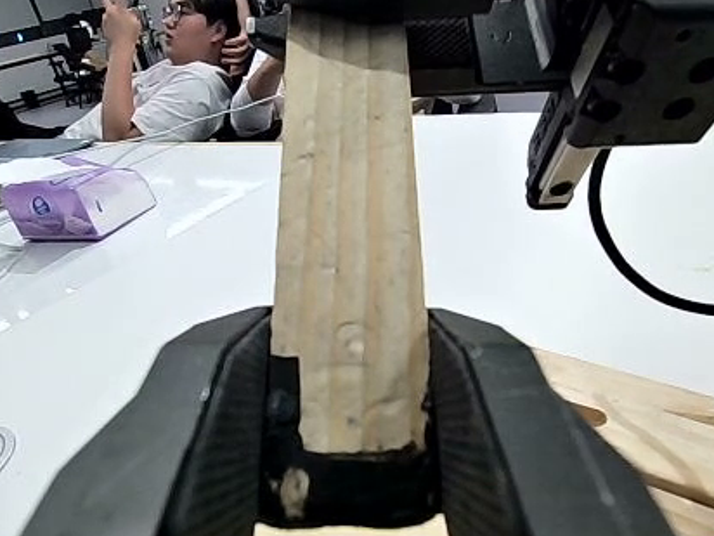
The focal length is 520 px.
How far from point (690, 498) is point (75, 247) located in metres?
0.563

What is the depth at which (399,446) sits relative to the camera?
3.21 inches

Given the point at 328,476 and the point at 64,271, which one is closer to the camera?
the point at 328,476

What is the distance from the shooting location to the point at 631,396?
0.215 m

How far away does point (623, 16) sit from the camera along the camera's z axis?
0.379 ft

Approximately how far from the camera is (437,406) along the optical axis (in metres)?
0.082

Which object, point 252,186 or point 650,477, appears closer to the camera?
point 650,477

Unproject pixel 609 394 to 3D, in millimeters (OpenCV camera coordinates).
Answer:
(104, 53, 219)

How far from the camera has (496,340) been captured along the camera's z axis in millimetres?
76

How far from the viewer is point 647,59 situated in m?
0.119

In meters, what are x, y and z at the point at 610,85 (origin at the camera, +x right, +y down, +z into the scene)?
(0.058, -0.042, 0.124)

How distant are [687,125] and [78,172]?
56.2cm

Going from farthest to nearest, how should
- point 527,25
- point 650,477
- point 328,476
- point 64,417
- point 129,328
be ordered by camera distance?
1. point 129,328
2. point 64,417
3. point 650,477
4. point 527,25
5. point 328,476

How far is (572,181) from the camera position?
0.507 feet

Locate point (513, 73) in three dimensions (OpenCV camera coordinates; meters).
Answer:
(0.043, -0.053, 0.148)

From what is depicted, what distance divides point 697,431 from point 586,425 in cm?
16.3

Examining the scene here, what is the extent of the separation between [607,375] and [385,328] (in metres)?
0.179

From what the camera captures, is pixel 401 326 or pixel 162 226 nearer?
pixel 401 326

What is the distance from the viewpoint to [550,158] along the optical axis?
151 mm

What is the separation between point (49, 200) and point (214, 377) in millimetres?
575

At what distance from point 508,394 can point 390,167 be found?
5.5 centimetres

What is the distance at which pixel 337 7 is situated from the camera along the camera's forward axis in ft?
0.417

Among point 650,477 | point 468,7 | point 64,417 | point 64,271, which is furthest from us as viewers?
point 64,271
